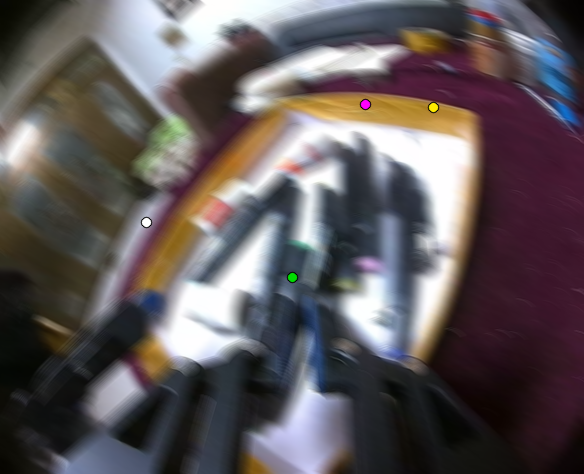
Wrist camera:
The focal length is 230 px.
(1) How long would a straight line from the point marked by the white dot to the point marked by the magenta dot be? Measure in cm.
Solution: 255.0
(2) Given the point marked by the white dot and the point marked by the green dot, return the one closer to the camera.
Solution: point marked by the green dot
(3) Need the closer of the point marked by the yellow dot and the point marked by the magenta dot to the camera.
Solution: point marked by the yellow dot
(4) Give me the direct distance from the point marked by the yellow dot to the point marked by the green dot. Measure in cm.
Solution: 18.7
